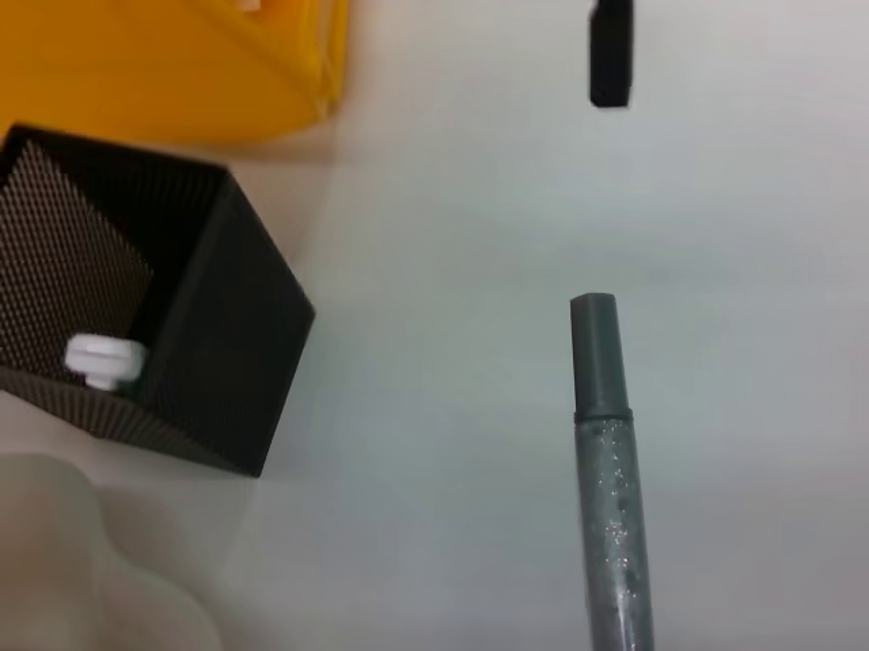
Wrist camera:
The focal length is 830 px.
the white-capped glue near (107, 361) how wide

1.8 centimetres

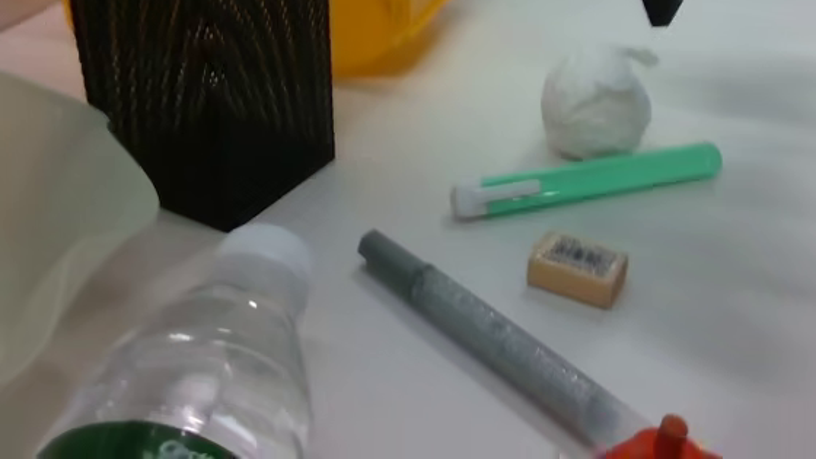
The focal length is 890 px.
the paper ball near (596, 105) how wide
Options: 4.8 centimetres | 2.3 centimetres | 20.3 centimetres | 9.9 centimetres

4.8 centimetres

